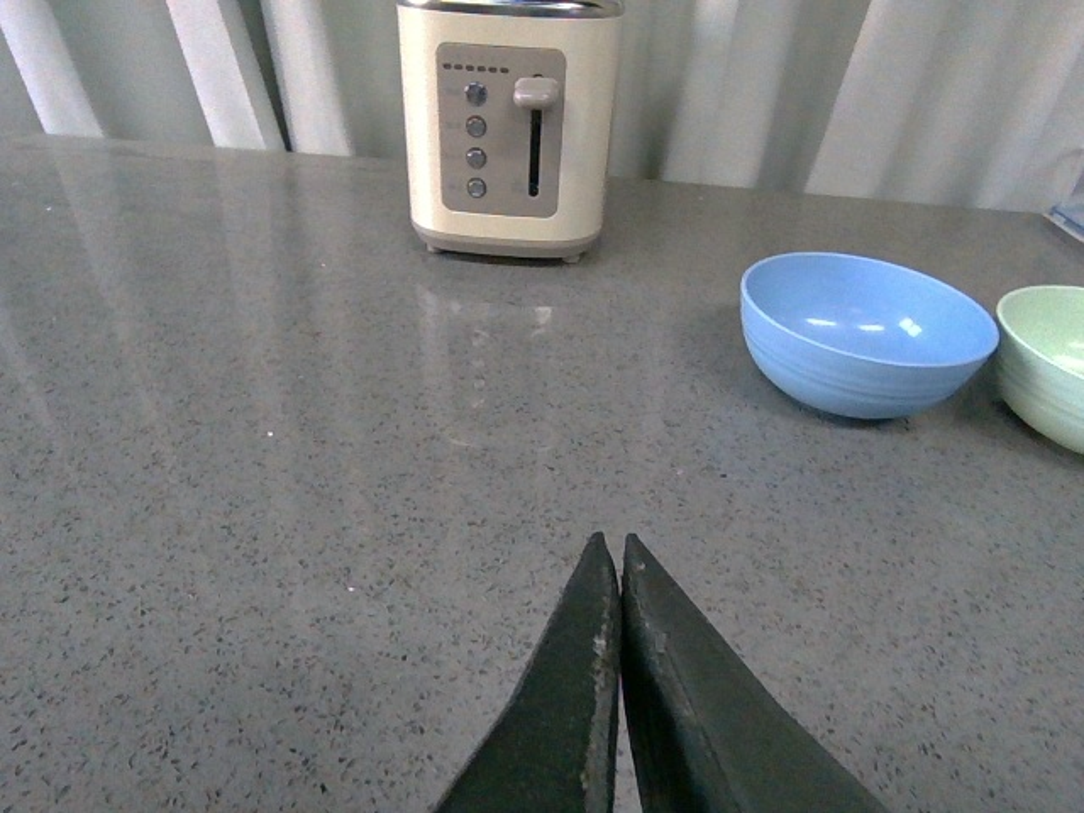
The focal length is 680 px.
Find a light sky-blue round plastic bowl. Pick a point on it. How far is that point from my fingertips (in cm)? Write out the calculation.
Where the fingertips would meet: pixel (601, 559), depth: about 10.2 cm
Light sky-blue round plastic bowl: pixel (868, 331), depth: about 41.9 cm
Forward = object depth - fingertip depth = 41.9 - 10.2 = 31.7 cm
Right of the fingertips: about 19.4 cm
Down from the fingertips: about -7.5 cm
Straight-line distance = sqrt(forward^2 + right^2 + down^2) = sqrt(31.7^2 + 19.4^2 + (-7.5)^2) = 37.9 cm
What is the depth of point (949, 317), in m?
0.383
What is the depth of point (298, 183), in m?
0.674
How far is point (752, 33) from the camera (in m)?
0.630
